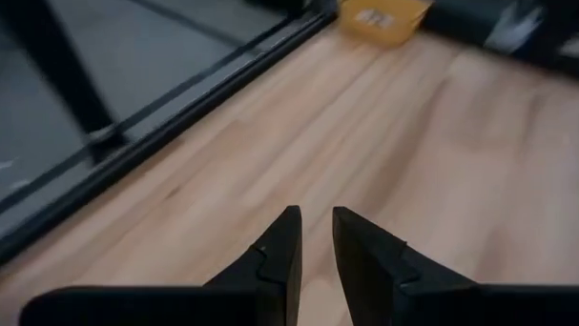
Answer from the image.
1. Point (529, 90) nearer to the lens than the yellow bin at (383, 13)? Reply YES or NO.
YES
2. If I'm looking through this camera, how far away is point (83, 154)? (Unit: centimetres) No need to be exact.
approx. 144 cm
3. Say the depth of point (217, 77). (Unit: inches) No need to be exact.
approx. 73 in
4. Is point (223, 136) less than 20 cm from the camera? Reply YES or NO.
NO
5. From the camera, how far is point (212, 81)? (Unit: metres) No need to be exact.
approx. 1.84 m
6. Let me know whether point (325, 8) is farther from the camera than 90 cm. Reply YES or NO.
NO
